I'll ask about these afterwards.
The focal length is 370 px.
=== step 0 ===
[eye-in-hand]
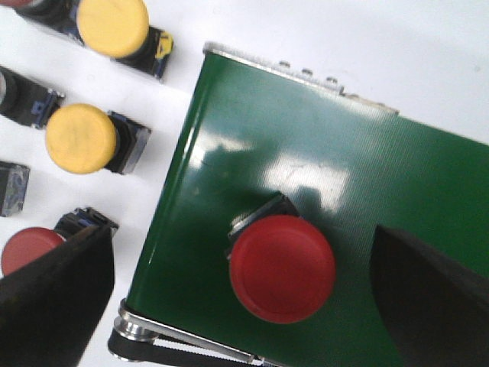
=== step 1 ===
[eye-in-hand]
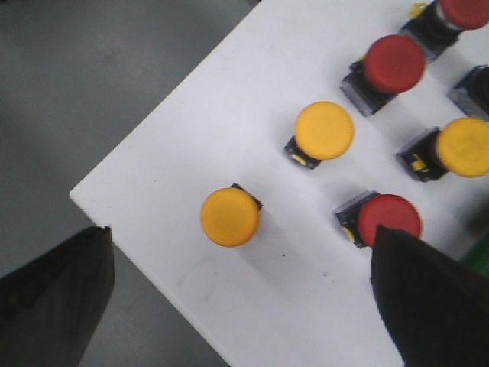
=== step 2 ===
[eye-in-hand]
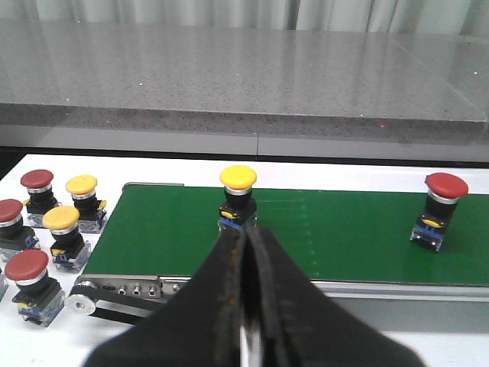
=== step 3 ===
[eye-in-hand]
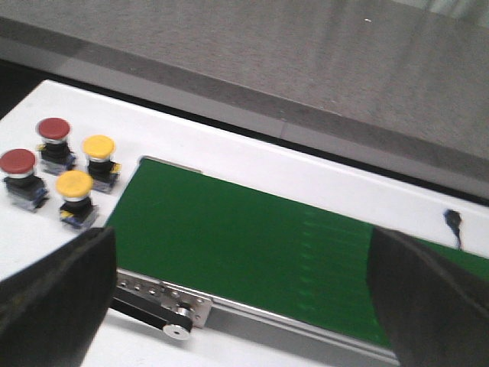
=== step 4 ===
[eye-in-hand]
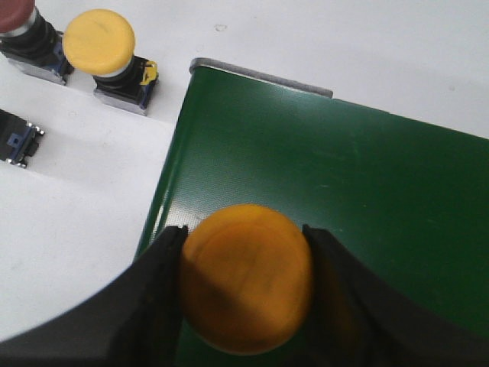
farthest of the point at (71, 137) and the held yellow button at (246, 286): point at (71, 137)
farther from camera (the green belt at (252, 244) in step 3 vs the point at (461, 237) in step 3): point at (461, 237) in step 3
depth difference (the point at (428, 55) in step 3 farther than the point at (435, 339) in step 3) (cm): 72.8
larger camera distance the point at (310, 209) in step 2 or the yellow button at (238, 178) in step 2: point at (310, 209) in step 2
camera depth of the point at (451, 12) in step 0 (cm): 27.4
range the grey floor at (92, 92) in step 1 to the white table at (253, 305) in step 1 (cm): 99.3
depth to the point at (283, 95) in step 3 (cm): 58.3
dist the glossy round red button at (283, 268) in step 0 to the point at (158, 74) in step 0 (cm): 17.1
